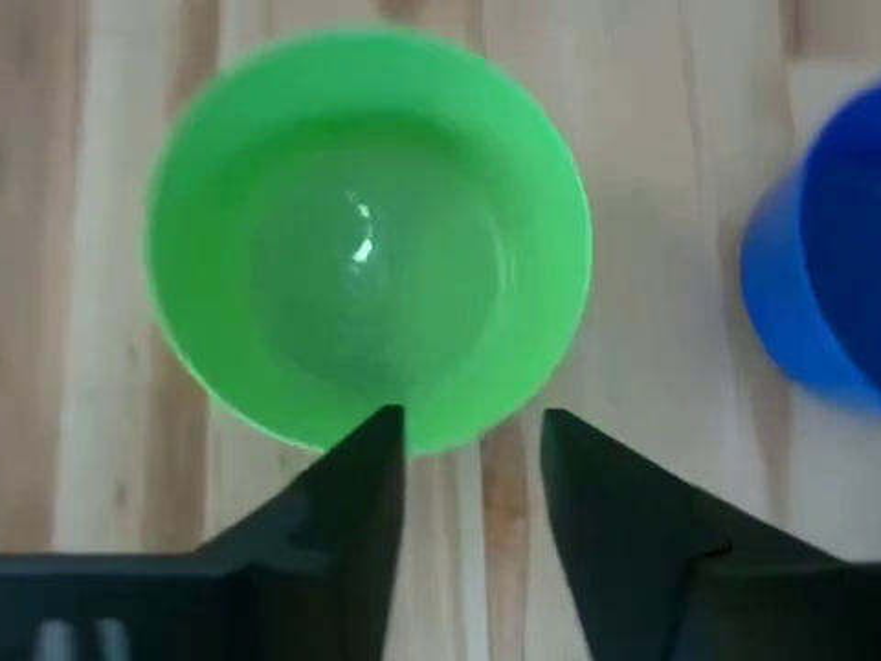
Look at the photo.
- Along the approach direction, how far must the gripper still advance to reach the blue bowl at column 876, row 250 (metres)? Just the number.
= 0.121
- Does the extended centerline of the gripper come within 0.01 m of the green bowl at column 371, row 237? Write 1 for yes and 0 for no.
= 0
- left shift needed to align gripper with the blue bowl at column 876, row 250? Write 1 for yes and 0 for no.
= 0
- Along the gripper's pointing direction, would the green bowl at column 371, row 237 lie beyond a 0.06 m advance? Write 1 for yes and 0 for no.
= 1
